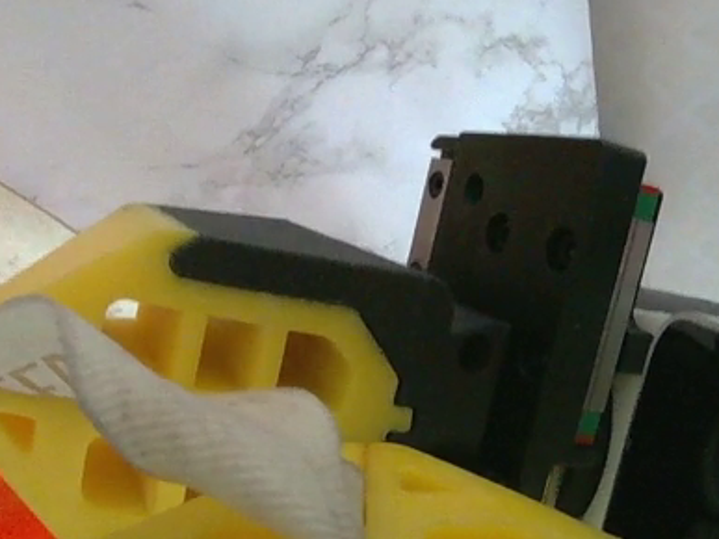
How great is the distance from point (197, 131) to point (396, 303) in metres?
0.25

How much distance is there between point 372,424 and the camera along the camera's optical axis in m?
0.10

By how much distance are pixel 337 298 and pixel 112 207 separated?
23.1 cm

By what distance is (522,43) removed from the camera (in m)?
0.51

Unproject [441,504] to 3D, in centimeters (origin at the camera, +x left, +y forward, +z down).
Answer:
(-0.8, 7.4, 2.4)

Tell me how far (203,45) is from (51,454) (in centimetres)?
26.0

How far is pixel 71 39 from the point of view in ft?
0.92

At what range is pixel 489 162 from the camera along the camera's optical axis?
12.4 cm

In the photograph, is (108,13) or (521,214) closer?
(521,214)

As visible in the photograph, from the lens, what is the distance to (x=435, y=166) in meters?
0.14

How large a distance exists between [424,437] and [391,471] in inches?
0.98

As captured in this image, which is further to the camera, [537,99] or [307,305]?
[537,99]

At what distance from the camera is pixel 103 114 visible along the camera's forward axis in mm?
294

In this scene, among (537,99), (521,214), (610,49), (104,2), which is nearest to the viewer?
(521,214)

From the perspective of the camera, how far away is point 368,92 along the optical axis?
40.7 cm

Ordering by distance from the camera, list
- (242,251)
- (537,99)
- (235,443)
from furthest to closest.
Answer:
(537,99) → (242,251) → (235,443)

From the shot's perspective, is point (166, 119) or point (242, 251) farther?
point (166, 119)

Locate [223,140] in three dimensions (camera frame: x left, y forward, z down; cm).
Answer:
(6.4, 34.0, -6.1)

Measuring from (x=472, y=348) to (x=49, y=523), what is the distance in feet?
0.21

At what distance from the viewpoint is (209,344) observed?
102mm

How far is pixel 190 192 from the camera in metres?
0.33

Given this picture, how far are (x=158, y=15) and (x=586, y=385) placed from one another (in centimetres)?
26.1

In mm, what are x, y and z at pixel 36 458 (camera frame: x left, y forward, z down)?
(43, 97, 25)
